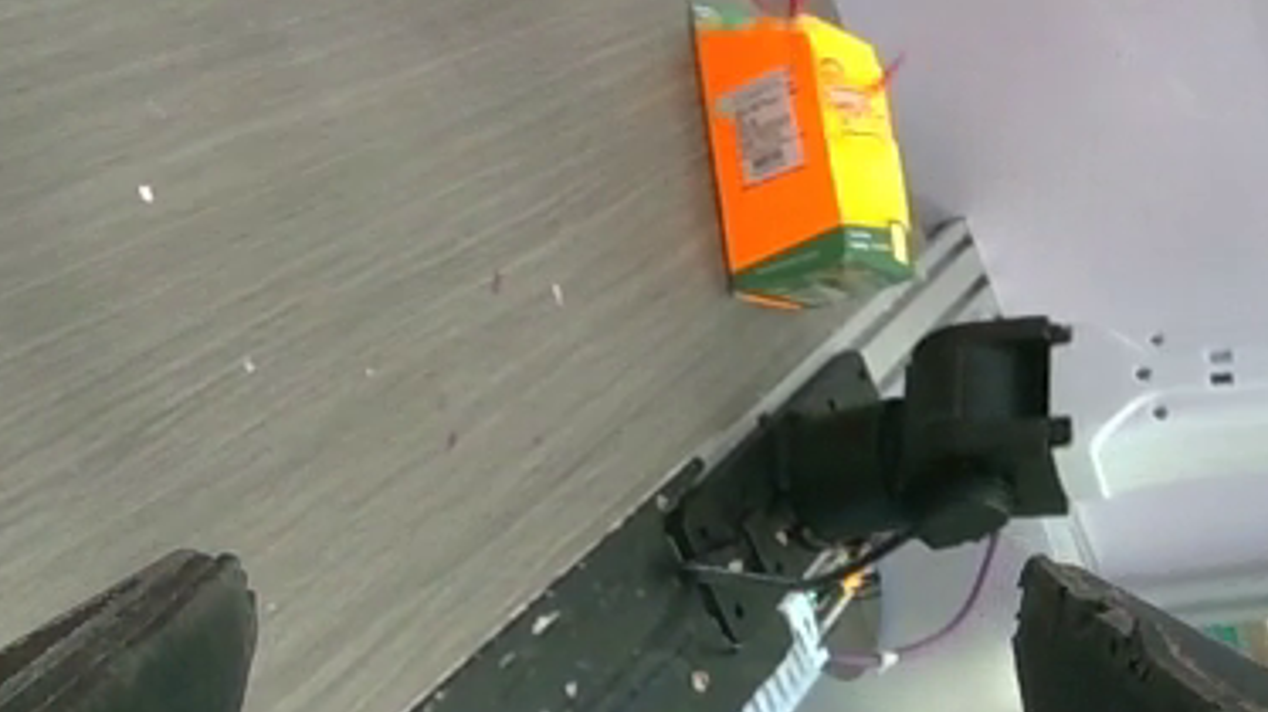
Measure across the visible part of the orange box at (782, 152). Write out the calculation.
Physical span ≈ 9.2 cm
Edge pixels: (712, 163), (893, 136)
Span in the image = √((893 - 712)² + (163 - 136)²) = 183 px
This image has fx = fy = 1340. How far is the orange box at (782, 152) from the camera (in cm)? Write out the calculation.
Depth = focal length × physical span / span in the image = 1340 × 9.2 / 183 = 67.4 cm
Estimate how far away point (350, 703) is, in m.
0.43
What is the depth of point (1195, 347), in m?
0.53
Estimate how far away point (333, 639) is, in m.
0.43
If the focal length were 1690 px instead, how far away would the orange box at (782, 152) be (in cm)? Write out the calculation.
Depth = focal length × physical span / span in the image = 1690 × 9.2 / 183 = 85.0 cm
